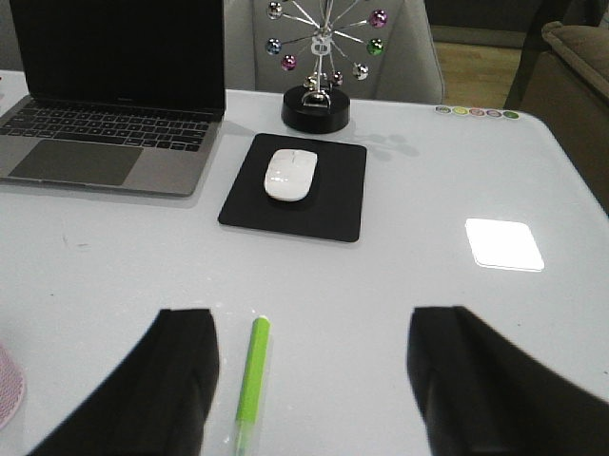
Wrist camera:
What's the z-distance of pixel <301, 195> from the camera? approx. 0.560 m
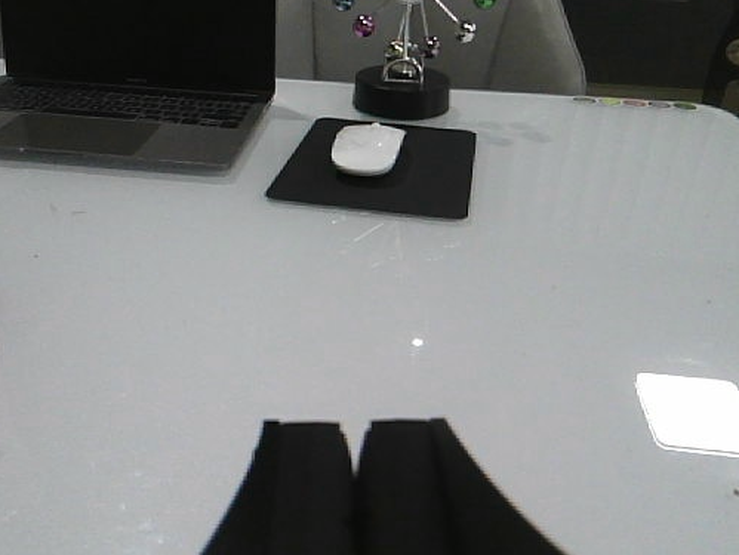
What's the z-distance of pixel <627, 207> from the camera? approx. 0.607 m
